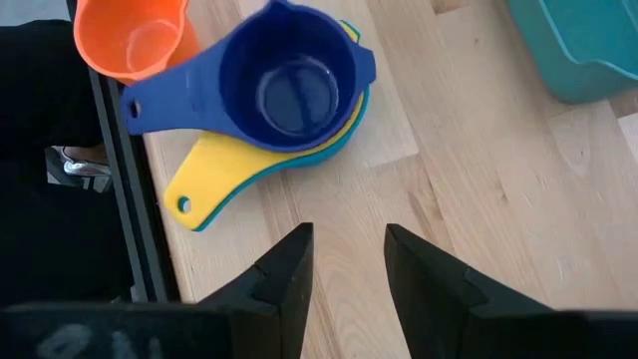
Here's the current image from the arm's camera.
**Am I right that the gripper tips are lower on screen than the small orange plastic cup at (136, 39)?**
yes

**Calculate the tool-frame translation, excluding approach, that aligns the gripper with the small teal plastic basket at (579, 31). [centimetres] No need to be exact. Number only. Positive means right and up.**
(+18, +7)

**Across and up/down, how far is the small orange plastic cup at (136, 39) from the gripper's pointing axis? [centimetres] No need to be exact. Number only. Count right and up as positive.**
(-15, +7)

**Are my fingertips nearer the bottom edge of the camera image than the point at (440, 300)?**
no

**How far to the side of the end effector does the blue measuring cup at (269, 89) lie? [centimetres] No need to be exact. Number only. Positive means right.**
-4

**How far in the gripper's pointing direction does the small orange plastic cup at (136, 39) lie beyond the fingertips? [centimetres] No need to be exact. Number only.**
17

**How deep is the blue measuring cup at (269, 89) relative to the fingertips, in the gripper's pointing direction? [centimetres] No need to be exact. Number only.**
12

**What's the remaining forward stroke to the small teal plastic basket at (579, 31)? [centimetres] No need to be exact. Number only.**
16

